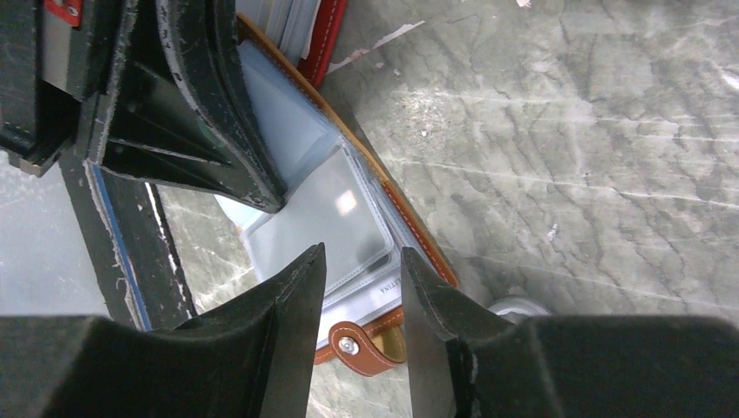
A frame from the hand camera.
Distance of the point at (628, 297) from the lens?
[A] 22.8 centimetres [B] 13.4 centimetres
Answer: B
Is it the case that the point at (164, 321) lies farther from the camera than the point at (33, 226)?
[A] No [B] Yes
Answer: A
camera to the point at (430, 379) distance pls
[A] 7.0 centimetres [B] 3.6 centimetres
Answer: A
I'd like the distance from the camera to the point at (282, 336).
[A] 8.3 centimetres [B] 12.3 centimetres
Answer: A
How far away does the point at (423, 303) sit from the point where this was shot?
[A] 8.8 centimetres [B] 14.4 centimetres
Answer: A
